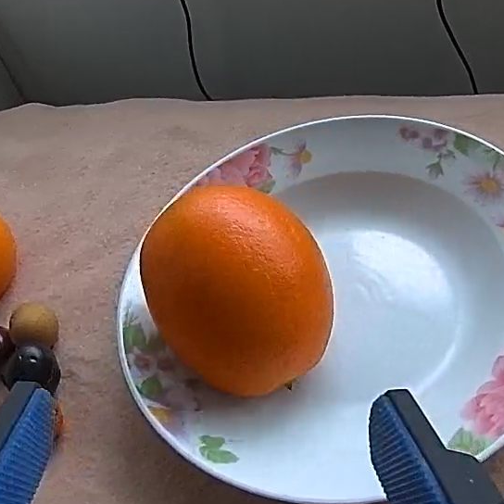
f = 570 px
[request] How far off is the flowered white plate from whoever took this picture?
[reply] 0.222 meters
[request] how wide would u say the large orange at (236, 280) is
[reply] 0.061 meters
[request] How far is the large orange at (236, 280) from where the picture was taken?
[reply] 0.179 meters
